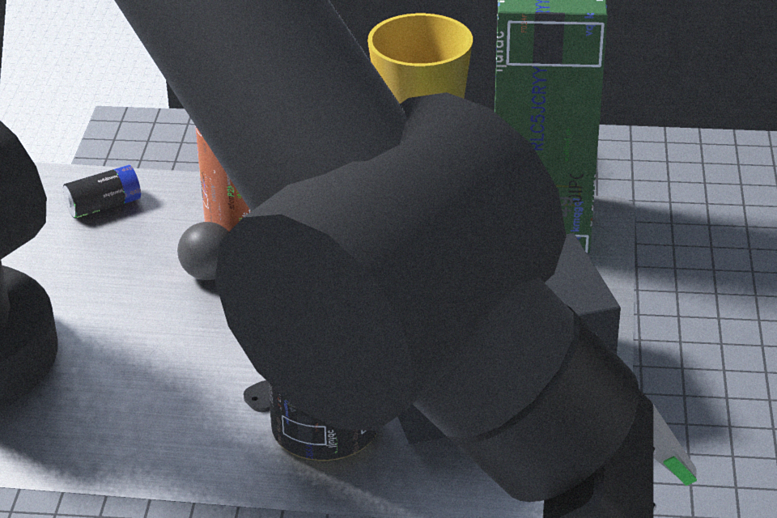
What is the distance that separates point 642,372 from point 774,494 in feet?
0.415

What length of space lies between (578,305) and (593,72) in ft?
0.557

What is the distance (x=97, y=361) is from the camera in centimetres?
109.6

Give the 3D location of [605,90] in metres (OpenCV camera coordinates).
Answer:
(0.206, -0.160, 1.612)

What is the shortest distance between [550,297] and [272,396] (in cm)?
35.5

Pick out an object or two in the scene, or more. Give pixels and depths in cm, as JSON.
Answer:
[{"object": "box", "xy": [555, 92], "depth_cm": 110.5}, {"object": "ball", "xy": [201, 249], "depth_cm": 113.6}]

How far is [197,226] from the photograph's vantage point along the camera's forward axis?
3.760ft

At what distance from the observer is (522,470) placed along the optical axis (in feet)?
2.264

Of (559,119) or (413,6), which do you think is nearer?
(559,119)

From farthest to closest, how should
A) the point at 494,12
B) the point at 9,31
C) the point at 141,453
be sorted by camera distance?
the point at 9,31, the point at 494,12, the point at 141,453

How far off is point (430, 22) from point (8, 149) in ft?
1.207

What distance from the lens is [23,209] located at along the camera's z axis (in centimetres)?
102.4

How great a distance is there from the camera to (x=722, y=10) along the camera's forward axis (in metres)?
1.551

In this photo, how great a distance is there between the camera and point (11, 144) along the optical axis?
102.0 centimetres

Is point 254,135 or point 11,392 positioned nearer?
point 254,135

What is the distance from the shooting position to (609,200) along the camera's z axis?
1.232 m

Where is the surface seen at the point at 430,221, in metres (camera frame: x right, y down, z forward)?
(0.015, -0.014, 0.632)

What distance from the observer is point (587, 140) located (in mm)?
1125
